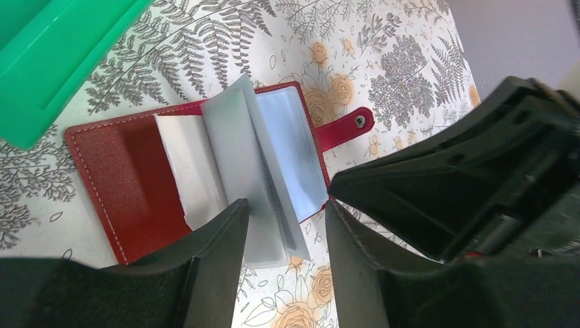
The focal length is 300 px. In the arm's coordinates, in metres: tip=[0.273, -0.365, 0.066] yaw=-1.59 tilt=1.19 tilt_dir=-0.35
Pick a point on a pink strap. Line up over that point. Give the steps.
Pink strap: at (355, 123)
Spot straight below the gripper: (274, 205)
Error right in the picture: about 0.089 m
Error up in the picture: about 0.071 m
Picture right, in the arm's axes = (cos(yaw), sin(yaw)) = (cos(-1.59), sin(-1.59)) = (-0.019, -1.000)
Picture up, in the arm's axes = (-sin(yaw), cos(yaw)) = (1.000, -0.019)
Move = error right * picture right + error up * picture up = 0.089 * (-0.019, -1.000) + 0.071 * (1.000, -0.019) = (0.069, -0.090) m
Target = tip + move = (0.273, -0.365) + (0.069, -0.090) = (0.342, -0.455) m
Distance to move = sqrt(0.069^2 + (-0.090)^2) = 0.113 m
Lined up to begin with (within 0.02 m)? 0.113 >= 0.02, so no
